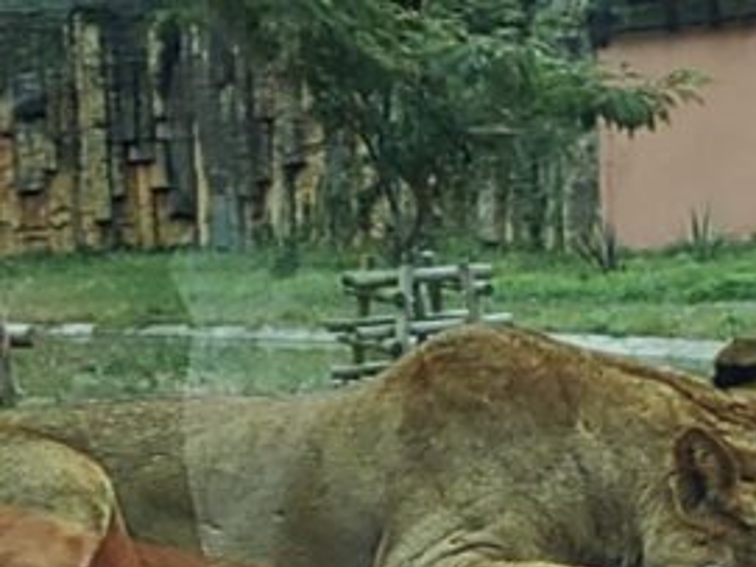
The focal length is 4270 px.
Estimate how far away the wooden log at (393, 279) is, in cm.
597.7
